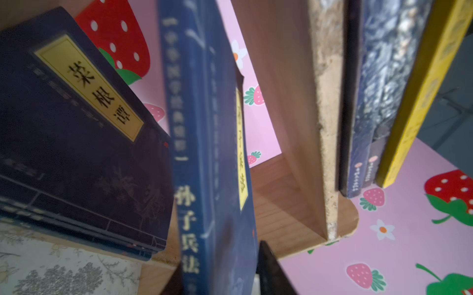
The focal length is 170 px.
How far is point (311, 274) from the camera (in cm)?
58.2
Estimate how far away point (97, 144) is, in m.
0.150
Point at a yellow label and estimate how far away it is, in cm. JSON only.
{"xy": [61, 54], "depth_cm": 13.5}
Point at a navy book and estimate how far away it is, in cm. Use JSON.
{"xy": [188, 69], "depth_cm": 4.0}
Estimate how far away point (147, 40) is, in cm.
33.9
